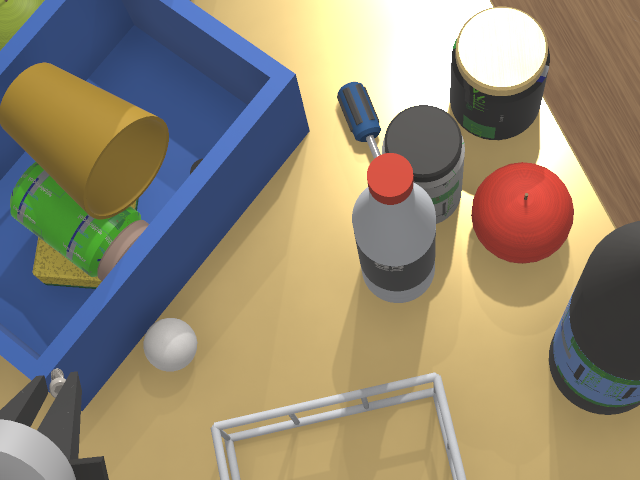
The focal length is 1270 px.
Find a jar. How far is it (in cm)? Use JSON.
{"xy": [430, 153], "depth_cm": 93.3}
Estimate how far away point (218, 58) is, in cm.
101.9
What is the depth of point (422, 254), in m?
0.916
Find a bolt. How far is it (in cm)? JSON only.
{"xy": [56, 382], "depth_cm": 78.3}
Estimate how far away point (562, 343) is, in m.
0.908
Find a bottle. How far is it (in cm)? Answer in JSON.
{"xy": [395, 231], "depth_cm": 87.1}
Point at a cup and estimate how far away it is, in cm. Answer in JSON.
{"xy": [79, 136], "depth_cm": 91.3}
